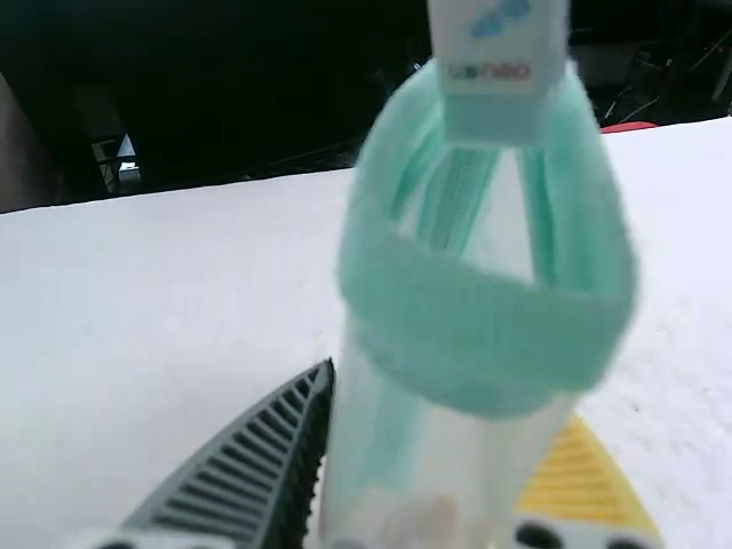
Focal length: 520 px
The distance from the camera to point <21, 424> is 28.7 centimetres.
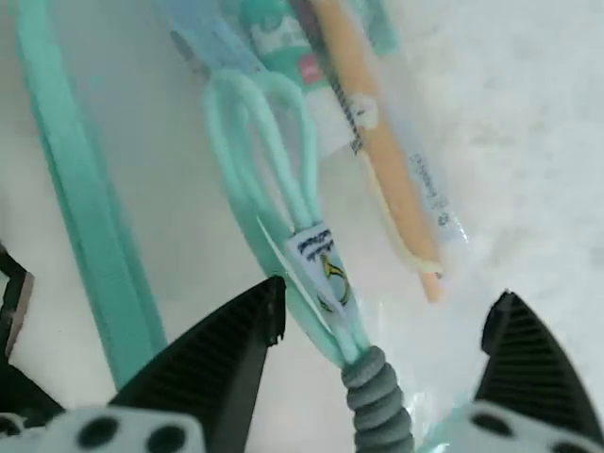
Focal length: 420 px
The distance from the camera to point <67, 256> is 23.0 centimetres.
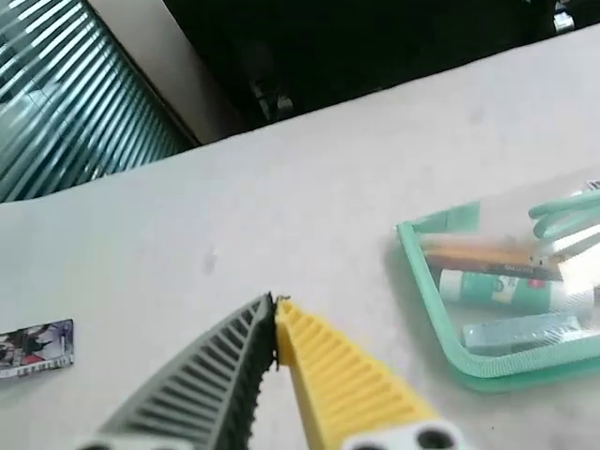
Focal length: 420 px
The distance from the camera to the small printed card @ <37, 346> is 35.6 centimetres.
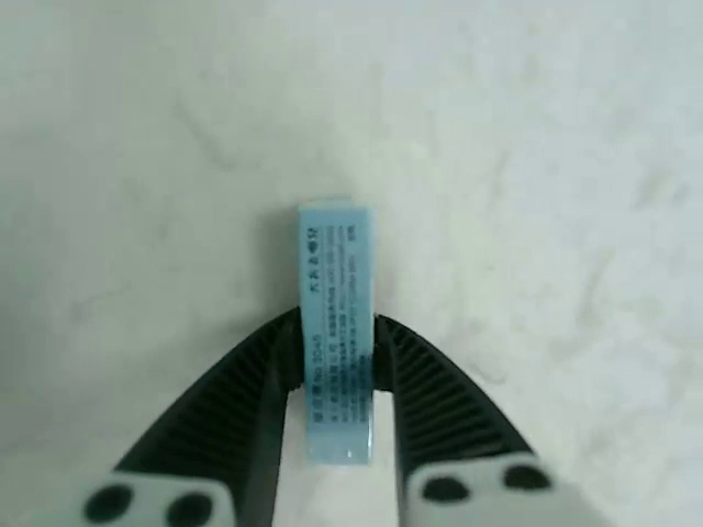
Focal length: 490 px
The distance from the camera to the light-blue eraser @ <337, 318> is 12.2 centimetres.
